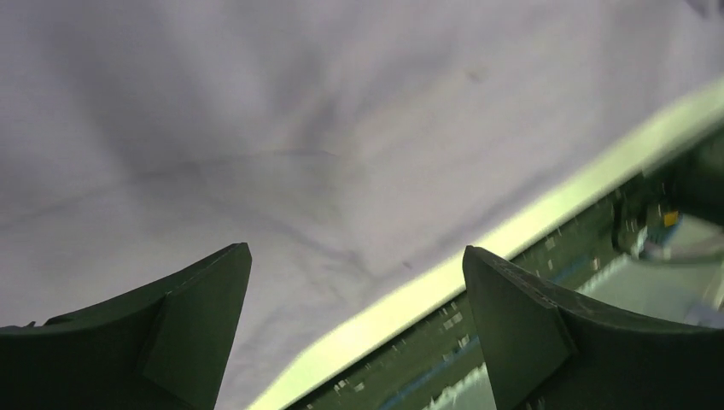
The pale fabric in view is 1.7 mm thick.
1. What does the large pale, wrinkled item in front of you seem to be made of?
Soft fabric
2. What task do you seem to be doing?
You seem to be handling or folding a piece of cloth.
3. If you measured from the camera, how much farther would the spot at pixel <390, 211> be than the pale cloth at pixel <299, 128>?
~50 mm
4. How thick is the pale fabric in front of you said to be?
1.7 mm
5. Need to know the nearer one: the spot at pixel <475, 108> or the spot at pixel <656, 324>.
the spot at pixel <656, 324>
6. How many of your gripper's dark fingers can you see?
You can see two dark gripper fingers.
